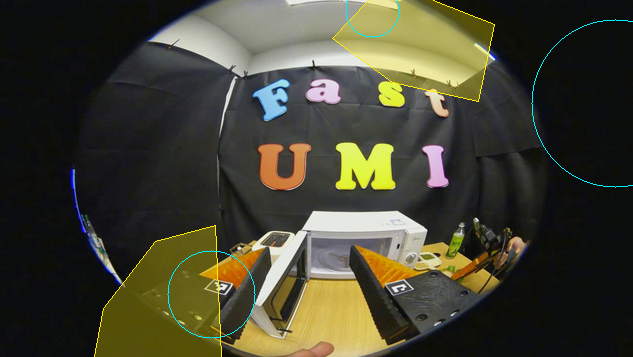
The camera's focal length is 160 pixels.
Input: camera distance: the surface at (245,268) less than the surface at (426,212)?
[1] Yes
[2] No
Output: 1
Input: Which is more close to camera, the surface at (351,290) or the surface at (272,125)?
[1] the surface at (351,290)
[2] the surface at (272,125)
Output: 1
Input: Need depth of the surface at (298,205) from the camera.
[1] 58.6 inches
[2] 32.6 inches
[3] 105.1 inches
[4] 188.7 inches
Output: 2
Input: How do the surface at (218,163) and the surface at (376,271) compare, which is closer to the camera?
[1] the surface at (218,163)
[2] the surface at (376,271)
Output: 2
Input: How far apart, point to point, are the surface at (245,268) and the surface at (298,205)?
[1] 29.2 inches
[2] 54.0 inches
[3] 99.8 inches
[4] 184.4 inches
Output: 1
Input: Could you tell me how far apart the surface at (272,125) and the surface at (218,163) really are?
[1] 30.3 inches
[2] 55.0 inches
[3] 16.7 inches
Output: 3
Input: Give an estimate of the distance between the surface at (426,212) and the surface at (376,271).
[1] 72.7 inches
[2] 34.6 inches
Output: 2
